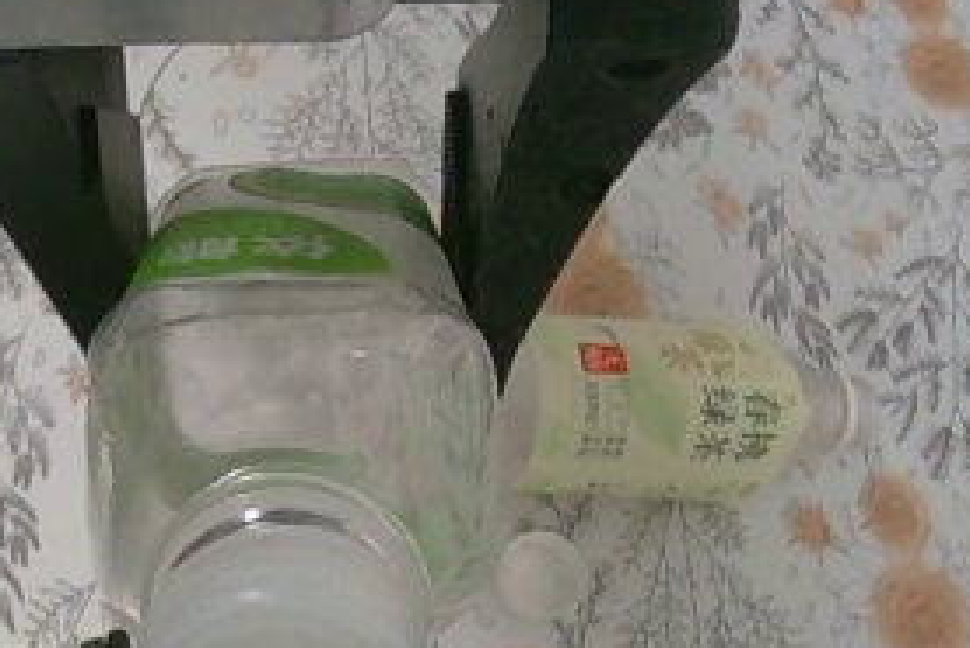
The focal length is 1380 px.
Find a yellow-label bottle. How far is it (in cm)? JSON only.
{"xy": [681, 415], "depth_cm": 46.0}
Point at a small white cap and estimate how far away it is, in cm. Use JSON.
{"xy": [541, 572], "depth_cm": 48.9}
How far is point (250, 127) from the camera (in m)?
0.533
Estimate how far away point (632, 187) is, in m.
0.558
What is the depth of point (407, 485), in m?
0.183
